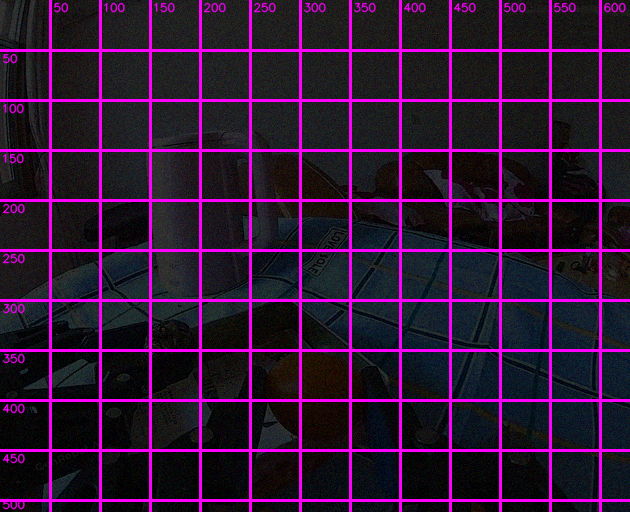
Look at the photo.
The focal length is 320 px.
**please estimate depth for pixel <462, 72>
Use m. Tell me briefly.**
Somewhere near 2.47 m.

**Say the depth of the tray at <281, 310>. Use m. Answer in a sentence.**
Its depth is about 0.31 m.

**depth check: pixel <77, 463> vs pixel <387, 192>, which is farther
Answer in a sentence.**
It would be pixel <387, 192>.

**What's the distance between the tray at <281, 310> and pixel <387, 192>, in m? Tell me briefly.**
Around 2.24 m, point to point.

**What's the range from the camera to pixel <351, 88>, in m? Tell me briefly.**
Approximately 2.25 m.

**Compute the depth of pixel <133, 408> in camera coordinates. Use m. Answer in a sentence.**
I'd say 0.12 m.

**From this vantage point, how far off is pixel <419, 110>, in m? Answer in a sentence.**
The depth is 2.49 m.

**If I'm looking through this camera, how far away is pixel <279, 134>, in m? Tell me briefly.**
Roughly 2.21 m.

